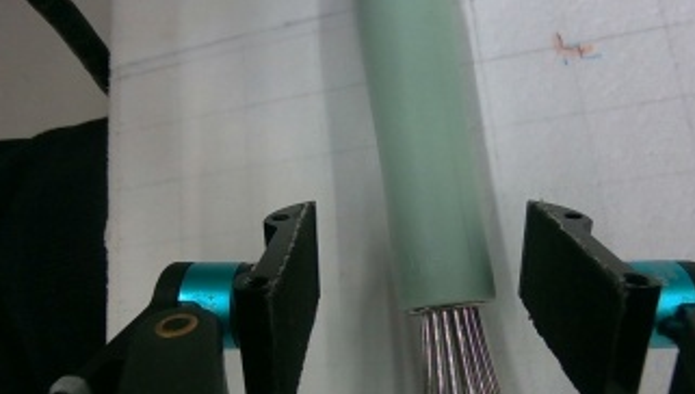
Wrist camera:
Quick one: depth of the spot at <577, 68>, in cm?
13 cm
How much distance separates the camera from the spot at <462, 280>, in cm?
10 cm
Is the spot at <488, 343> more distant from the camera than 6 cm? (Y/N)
Y
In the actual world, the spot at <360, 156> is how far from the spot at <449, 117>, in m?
0.04 m
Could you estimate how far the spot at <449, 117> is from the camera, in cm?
11 cm
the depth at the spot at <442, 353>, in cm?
11 cm
